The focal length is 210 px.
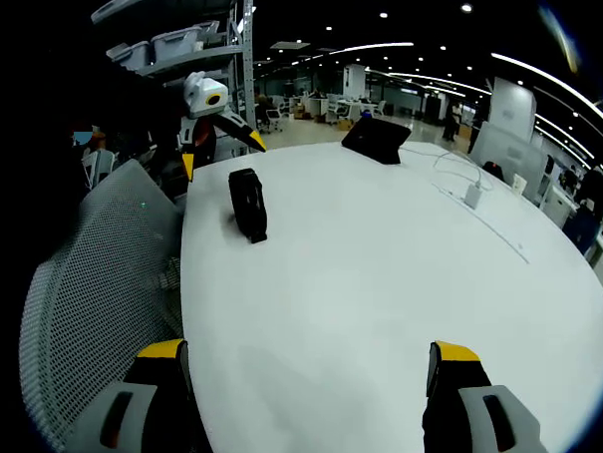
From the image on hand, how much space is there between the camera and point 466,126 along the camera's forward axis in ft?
12.232

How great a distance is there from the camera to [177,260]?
304mm

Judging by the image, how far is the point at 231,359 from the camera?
0.529 feet

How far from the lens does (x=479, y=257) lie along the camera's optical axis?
258 millimetres

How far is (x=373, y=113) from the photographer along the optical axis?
13.032ft

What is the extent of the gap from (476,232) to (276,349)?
0.410 meters

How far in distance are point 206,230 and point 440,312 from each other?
0.351m

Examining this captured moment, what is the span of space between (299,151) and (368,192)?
1.025 ft

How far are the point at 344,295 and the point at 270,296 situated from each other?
82 millimetres

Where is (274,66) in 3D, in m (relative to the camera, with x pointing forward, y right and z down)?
(4.409, -0.753, -4.272)

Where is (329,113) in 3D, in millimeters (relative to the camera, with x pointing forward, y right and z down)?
(3707, 526, -2234)

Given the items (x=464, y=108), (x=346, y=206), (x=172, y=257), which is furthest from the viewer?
(x=464, y=108)

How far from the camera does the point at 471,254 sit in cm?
26.5

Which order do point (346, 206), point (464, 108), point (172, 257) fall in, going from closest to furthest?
point (172, 257) < point (346, 206) < point (464, 108)

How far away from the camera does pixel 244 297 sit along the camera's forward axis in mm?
220

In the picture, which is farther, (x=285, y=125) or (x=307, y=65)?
(x=307, y=65)

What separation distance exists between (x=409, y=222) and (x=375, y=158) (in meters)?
0.335

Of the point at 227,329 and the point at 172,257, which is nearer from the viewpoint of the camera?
the point at 227,329

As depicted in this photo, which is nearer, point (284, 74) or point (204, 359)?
point (204, 359)

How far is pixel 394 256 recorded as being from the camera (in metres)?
0.268

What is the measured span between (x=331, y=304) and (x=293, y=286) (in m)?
0.048

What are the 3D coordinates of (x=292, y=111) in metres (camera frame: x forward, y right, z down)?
(4.239, -0.219, -2.587)

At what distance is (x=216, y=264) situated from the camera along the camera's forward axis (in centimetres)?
26.0
